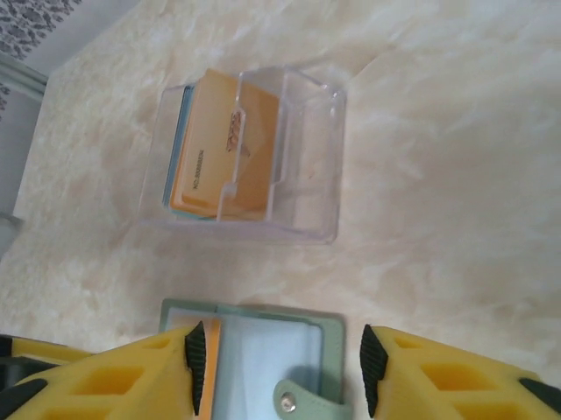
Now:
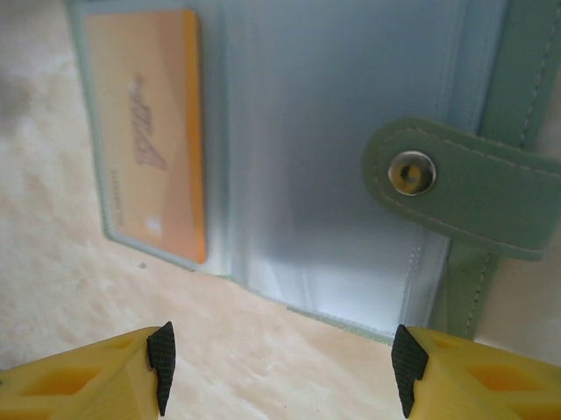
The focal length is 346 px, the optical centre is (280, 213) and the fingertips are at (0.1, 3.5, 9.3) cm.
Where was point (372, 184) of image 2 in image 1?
[275, 403]
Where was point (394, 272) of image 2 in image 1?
out of view
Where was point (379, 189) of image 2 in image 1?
[277, 408]
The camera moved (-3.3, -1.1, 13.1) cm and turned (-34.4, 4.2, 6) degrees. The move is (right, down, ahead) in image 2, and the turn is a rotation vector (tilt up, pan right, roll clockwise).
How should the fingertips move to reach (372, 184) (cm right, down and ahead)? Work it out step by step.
Same point in image 1: (275, 403)
Lens distortion: small
Without the rotation = (275, 403) rotated by (34.4, -4.2, -6) degrees = (258, 180)
Shift in x = 258 - 372 = -114 px
Pixels from centre = 258 - 280 = -22 px
Depth = (focal length * move right - pixels from centre * move ahead) / shift = (346 * (-3.3) - (-22) * 13.1) / (-114) = (-1141.8 - (-288.2)) / (-114) = -853.6 / (-114) = 7.5 cm
Right of the camera = (x - centre x) * depth / focal length = (372 - 280) * 7.5 / 346 = 2.0 cm
Down from the camera = (y - centre y) * depth / focal length = (184 - 213) * 7.5 / 346 = -0.6 cm
Offset = (right, down, depth) - fingertips = (2.0, -0.6, 7.5) - (0.1, 3.5, 9.3) = (1.9, -4.1, -1.8) cm
Between the fingers? no
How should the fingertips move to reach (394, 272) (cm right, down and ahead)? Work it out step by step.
Same point in image 1: out of view, so can't triangulate
Depth ~ 9.8 cm
Right of the camera = (x - centre x) * depth / focal length = (394 - 280) * 9.8 / 346 = 3.2 cm
Down from the camera = (y - centre y) * depth / focal length = (272 - 213) * 9.8 / 346 = 1.7 cm
Offset = (right, down, depth) - fingertips = (3.2, 1.7, 9.8) - (0.1, 3.5, 9.3) = (3.1, -1.8, 0.5) cm
Between the fingers? maybe
